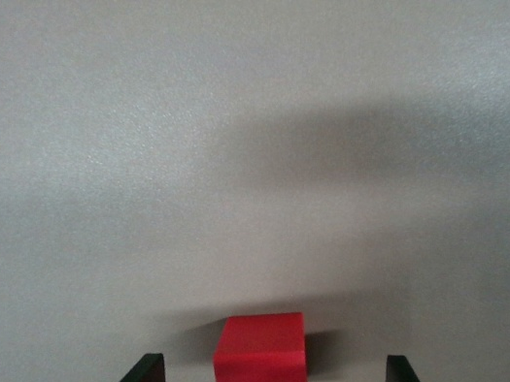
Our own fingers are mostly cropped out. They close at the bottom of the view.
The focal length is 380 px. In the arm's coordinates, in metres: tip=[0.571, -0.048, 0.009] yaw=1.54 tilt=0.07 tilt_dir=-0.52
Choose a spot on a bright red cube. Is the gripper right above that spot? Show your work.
Bright red cube: at (262, 372)
Spot straight below the gripper: (275, 378)
Error right in the picture ~ -0.003 m
Error up in the picture ~ 0.017 m
Picture right, in the arm's axes = (cos(yaw), sin(yaw)) = (cos(1.54), sin(1.54)) = (0.031, 1.000)
Picture up, in the arm's axes = (-sin(yaw), cos(yaw)) = (-1.000, 0.031)
Move = error right * picture right + error up * picture up = -0.003 * (0.031, 1.000) + 0.017 * (-1.000, 0.031) = (-0.017, -0.002) m
Target = tip + move = (0.571, -0.048) + (-0.017, -0.002) = (0.554, -0.050) m
Distance to move = sqrt((-0.017)**2 + (-0.002)**2) = 0.017 m
Lined up (within 0.02 m)? 0.017 < 0.02, so yes
